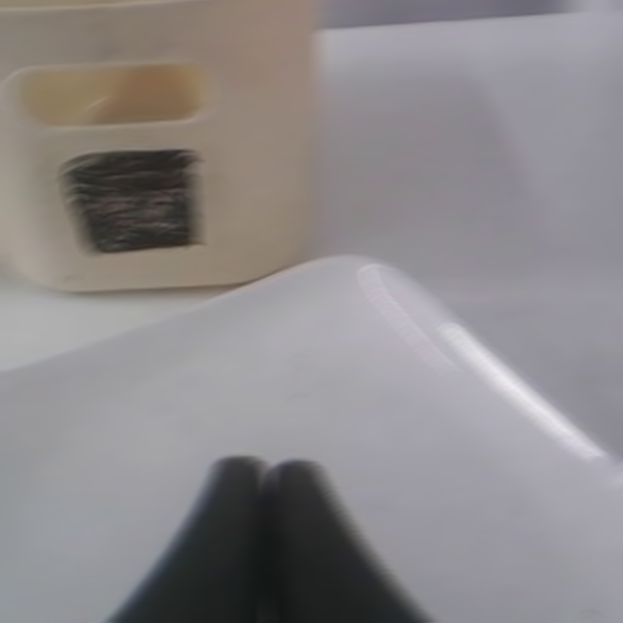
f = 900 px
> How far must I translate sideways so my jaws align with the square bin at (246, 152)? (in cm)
Left by 0.3 centimeters
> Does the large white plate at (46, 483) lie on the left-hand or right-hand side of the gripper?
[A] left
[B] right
[A]
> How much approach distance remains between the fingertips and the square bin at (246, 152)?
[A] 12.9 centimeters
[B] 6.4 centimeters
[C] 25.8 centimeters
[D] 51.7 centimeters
[C]
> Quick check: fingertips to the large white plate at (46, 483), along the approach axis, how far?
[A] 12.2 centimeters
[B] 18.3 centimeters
[B]
